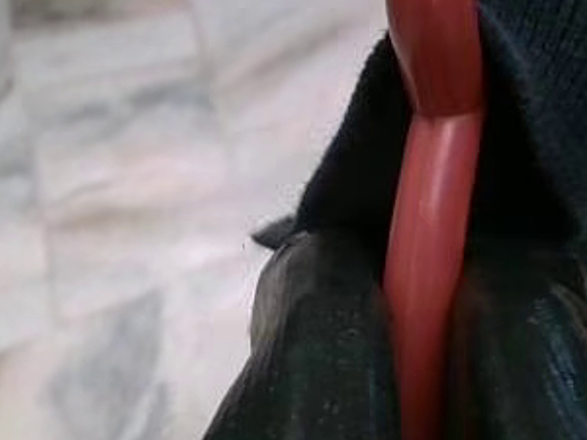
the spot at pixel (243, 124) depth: 112.8 cm
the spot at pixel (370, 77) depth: 8.4 cm
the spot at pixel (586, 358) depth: 6.2 cm
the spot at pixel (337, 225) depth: 8.8 cm
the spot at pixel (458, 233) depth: 7.5 cm
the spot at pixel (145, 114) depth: 117.5 cm
